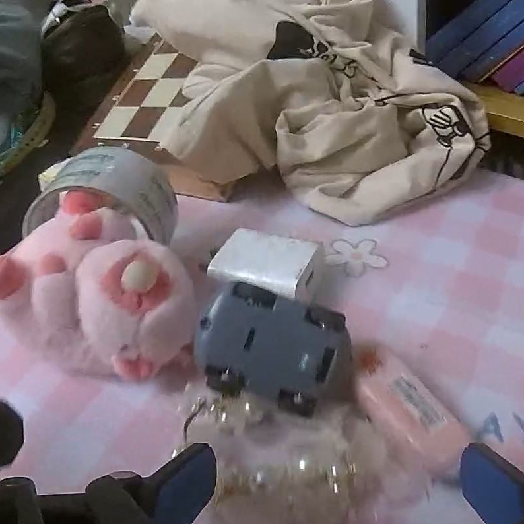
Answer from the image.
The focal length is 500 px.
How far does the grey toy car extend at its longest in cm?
About 6.2 cm.
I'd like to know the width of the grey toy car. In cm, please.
About 3.8 cm.
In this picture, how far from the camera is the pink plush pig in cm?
About 18.9 cm.
